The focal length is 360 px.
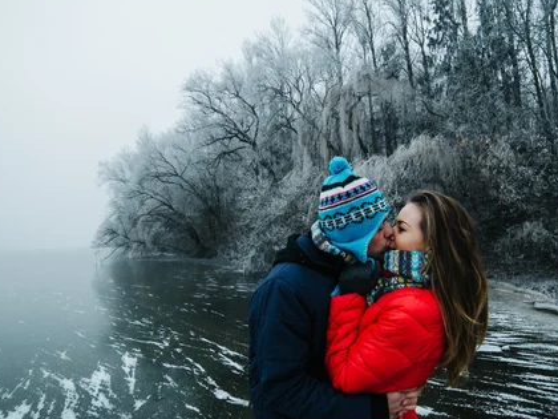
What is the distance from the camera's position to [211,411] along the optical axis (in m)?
4.96

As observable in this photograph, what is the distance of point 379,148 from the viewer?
14.5 metres

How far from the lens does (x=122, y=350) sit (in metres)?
8.11

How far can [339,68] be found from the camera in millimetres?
20524

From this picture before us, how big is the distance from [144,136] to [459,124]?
80.4ft

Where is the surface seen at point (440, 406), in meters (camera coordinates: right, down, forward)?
(1.90, 2.31, 4.21)

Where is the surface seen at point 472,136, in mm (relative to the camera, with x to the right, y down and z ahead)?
(6554, -2478, 12049)

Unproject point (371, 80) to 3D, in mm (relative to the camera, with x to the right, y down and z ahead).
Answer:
(3614, -5036, 14051)

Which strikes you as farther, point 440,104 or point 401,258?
point 440,104

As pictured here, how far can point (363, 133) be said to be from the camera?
14107 mm

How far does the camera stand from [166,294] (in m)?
14.0

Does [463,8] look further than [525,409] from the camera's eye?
Yes

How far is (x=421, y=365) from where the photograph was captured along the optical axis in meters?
1.41

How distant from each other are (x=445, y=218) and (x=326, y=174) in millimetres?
12999

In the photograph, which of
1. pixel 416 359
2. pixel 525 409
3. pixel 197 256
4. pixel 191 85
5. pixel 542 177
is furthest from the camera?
pixel 197 256

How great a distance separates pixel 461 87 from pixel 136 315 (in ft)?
45.8

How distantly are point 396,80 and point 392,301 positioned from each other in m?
14.5

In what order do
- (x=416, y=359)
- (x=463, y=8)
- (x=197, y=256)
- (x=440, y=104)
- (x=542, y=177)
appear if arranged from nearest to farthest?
(x=416, y=359)
(x=542, y=177)
(x=440, y=104)
(x=463, y=8)
(x=197, y=256)

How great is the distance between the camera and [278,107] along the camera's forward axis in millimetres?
21894

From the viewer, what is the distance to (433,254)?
1.50 m

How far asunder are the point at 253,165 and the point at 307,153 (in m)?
7.41

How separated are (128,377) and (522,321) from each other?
765 cm

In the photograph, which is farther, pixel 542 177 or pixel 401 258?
pixel 542 177
